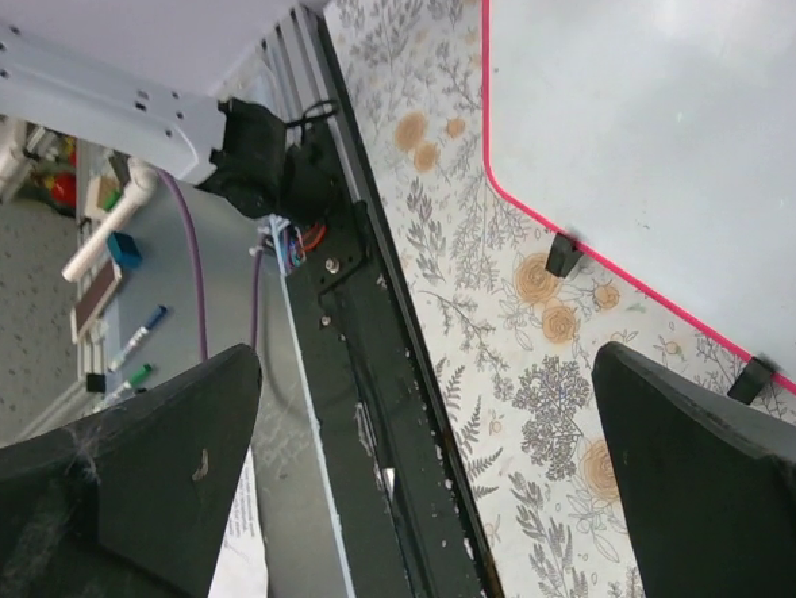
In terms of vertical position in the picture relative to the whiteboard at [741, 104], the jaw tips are further down.
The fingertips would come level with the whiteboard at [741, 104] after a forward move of 15.2 centimetres.
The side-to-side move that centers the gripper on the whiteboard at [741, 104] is 14.4 centimetres right.
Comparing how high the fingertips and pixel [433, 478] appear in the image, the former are higher.
